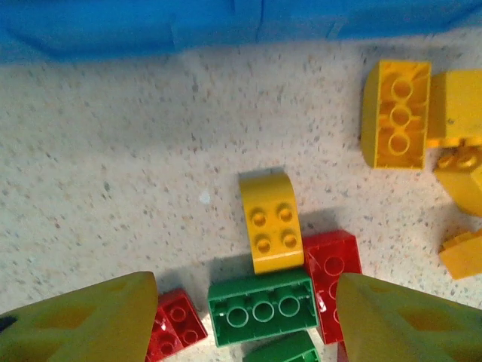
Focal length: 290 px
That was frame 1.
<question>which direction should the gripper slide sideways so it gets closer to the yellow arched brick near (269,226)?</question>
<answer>right</answer>
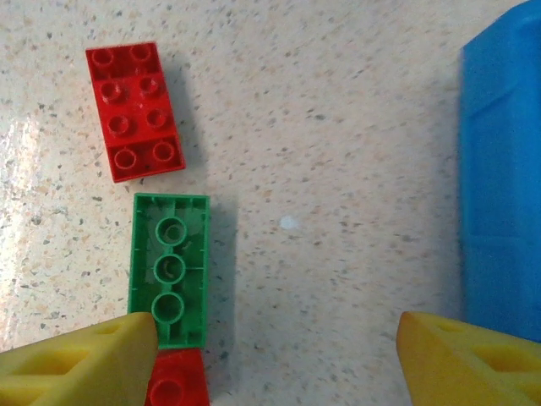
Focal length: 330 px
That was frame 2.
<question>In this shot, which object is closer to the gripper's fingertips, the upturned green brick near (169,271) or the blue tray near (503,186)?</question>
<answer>the upturned green brick</answer>
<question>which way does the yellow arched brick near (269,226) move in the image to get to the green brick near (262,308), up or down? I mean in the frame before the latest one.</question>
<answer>down</answer>
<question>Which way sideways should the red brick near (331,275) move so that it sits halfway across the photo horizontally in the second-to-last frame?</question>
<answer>left</answer>
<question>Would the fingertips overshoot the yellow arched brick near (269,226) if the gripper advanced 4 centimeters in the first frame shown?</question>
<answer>no</answer>
